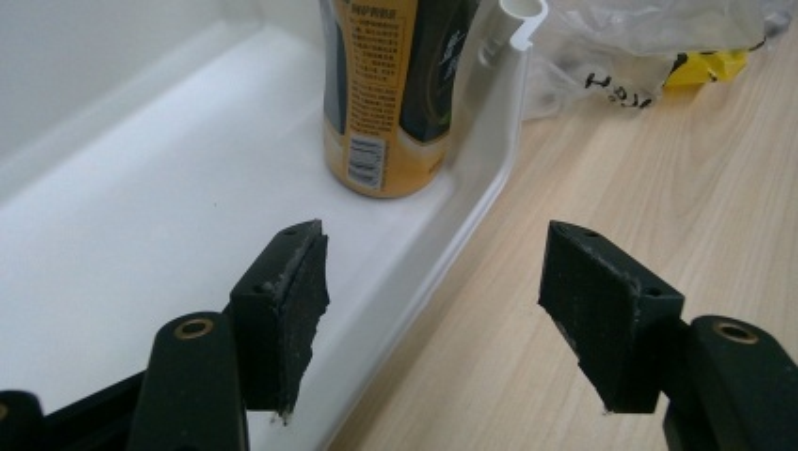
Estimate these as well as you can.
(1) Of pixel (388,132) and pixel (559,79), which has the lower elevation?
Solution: pixel (559,79)
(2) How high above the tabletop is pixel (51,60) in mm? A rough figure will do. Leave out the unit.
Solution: 30
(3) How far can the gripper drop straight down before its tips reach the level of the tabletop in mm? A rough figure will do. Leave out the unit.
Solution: 71
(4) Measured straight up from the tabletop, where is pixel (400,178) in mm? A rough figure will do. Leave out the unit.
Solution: 19
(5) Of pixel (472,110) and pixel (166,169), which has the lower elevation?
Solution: pixel (166,169)
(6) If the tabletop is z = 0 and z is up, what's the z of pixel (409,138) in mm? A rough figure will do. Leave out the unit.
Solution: 44
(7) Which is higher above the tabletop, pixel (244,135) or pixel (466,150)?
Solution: pixel (466,150)
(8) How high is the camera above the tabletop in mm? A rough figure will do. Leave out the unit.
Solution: 173
